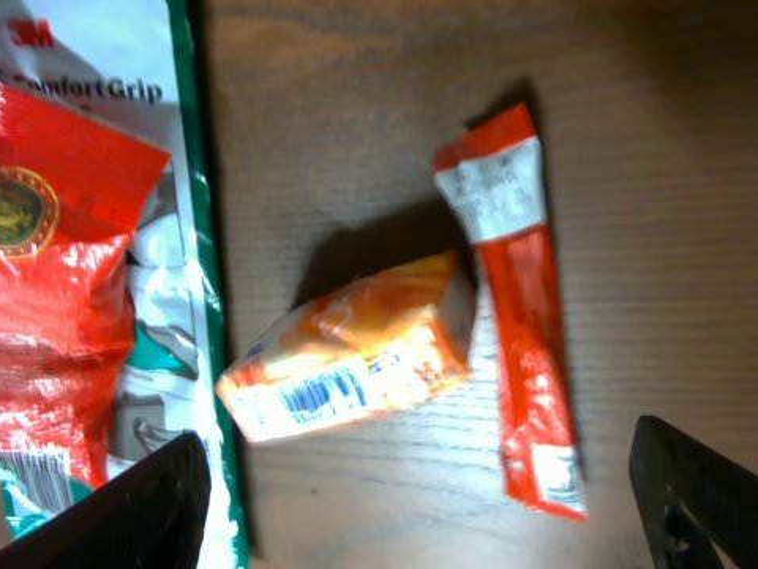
Does the end effector need a leftward or rightward shift to align with the red snack bag at (487, 168)?
right
From the tips of the fingers, how far is it to the orange packet at (360, 354) (millimeters)? A rough figure will do.
48 millimeters
Per the end effector's camera, does it need to go up or down to point at the red snack bag at (487, 168)?
up
